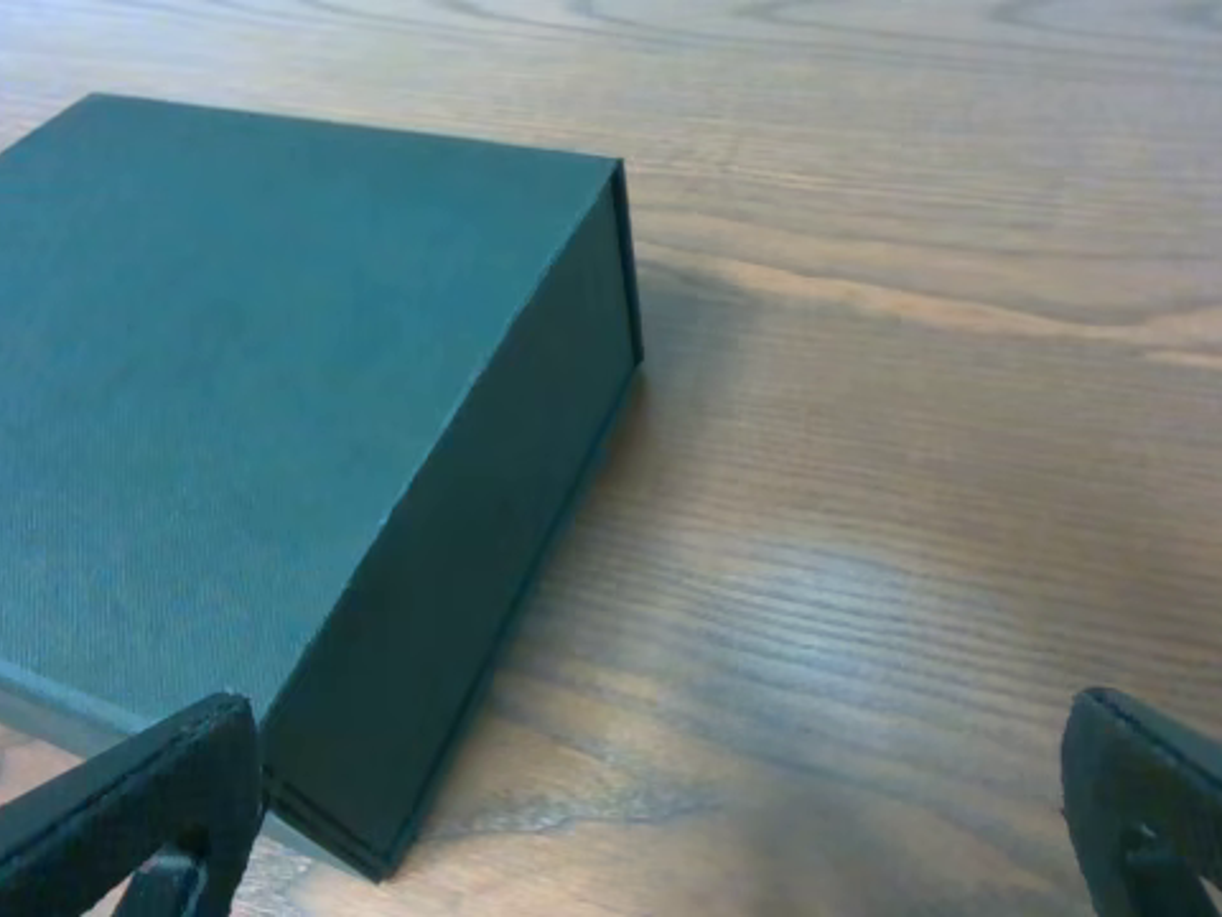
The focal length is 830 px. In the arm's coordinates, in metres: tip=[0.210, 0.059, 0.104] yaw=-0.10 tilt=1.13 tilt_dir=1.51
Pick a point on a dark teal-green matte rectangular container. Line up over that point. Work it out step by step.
Dark teal-green matte rectangular container: at (240, 340)
Spot straight below the gripper: below the image
Error right in the image: about -0.101 m
Error up in the image: about 0.113 m
Image right, in the arm's axes = (cos(yaw), sin(yaw)) = (cos(-0.10), sin(-0.10)) = (0.995, -0.100)
Image up, in the arm's axes = (-sin(yaw), cos(yaw)) = (0.100, 0.995)
Move = error right * image right + error up * image up = -0.101 * (0.995, -0.100) + 0.113 * (0.100, 0.995) = (-0.089, 0.123) m
Goal = tip + move = (0.210, 0.059) + (-0.089, 0.123) = (0.121, 0.182) m
Distance to move = sqrt((-0.089)^2 + 0.123^2) = 0.152 m
Lined up before the move (within 0.02 m)? 0.152 >= 0.02, so no
